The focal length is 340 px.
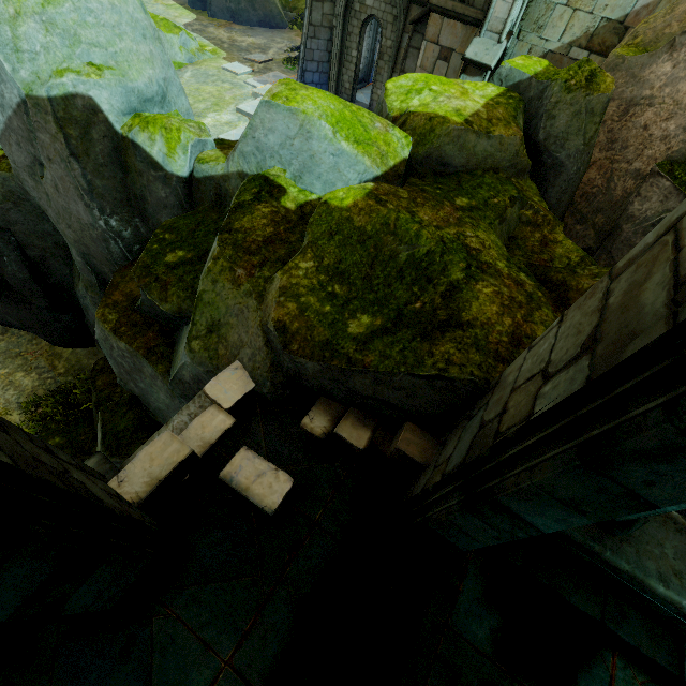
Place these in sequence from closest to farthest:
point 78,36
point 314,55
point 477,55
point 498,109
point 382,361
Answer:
1. point 382,361
2. point 78,36
3. point 498,109
4. point 477,55
5. point 314,55

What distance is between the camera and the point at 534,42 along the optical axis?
8.73 m

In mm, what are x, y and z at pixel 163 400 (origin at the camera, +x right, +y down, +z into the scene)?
(-2705, 864, 5168)

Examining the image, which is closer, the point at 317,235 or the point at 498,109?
the point at 317,235

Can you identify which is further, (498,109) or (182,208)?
(498,109)

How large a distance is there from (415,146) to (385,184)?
1595 mm

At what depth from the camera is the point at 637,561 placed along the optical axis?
7.85 ft

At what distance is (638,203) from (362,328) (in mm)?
6558

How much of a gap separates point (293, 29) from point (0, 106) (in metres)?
23.0

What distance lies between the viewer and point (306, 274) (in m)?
3.61

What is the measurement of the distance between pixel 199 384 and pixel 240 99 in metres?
14.7

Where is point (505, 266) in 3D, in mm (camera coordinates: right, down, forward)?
(1773, -837, 3744)

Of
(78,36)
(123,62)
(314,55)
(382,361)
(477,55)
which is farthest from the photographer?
(314,55)

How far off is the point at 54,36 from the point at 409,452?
635 cm

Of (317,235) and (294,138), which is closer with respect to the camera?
(317,235)

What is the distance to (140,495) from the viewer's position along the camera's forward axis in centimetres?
263

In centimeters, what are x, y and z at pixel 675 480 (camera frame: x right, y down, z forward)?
(112, 46, 115)

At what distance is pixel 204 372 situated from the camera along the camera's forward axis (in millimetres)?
3947

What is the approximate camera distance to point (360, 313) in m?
3.48

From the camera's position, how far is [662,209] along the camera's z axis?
6031mm

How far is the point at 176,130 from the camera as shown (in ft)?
16.4

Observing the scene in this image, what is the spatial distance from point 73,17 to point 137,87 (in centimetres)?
86

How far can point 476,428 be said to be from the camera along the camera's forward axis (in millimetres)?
2418
